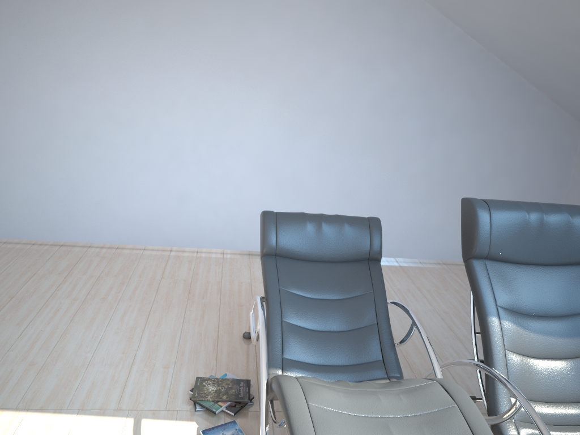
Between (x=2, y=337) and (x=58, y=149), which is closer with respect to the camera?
(x=2, y=337)

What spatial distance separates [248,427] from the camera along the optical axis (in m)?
2.59

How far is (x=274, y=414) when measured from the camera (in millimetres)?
2199

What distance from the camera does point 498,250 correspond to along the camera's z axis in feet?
8.03

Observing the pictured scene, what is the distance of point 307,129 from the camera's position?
15.1 ft

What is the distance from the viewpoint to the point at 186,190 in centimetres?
465

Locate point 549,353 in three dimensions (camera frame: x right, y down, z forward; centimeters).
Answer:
(122, 64, 236)

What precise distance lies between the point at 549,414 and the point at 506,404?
0.74 feet

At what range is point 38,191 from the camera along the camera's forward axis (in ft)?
14.8

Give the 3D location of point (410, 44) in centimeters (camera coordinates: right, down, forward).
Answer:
(107, -154, 447)

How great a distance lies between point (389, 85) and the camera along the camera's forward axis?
456cm

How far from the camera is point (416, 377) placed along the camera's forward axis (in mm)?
3161

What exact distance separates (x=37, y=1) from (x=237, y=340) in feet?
10.4

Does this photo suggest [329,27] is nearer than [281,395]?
No

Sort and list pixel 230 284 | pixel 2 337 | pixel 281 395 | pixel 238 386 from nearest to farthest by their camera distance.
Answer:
pixel 281 395 < pixel 238 386 < pixel 2 337 < pixel 230 284

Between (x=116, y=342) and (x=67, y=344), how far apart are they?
11.4 inches

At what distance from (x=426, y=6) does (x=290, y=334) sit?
3258 millimetres

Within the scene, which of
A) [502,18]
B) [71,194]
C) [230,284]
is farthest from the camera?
[71,194]

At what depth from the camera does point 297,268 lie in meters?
2.91

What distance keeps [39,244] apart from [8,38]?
70.9 inches

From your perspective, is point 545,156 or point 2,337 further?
point 545,156

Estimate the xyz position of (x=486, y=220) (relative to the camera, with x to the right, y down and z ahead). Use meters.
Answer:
(0.95, 0.01, 2.42)

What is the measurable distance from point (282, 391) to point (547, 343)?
54.1 inches
